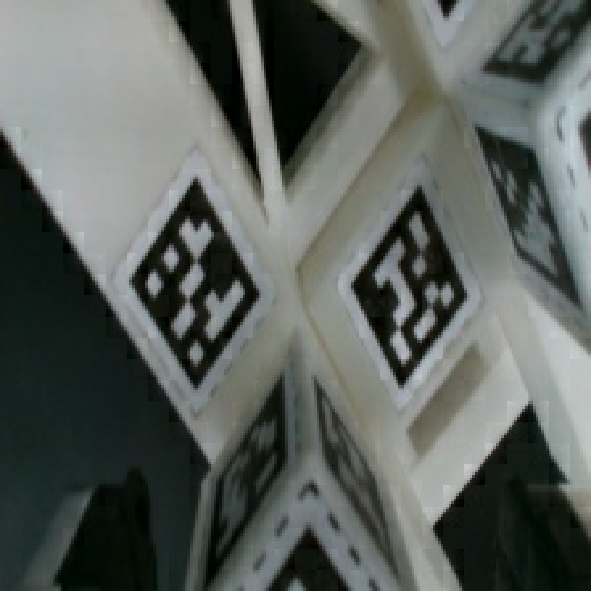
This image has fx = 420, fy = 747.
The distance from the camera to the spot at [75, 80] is 0.08 metres.
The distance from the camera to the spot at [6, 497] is 0.21 metres.
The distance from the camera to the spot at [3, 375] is 0.20 metres.
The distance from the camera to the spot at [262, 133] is 0.10 metres.
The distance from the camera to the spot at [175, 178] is 0.09 metres.
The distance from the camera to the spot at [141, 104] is 0.08 metres.
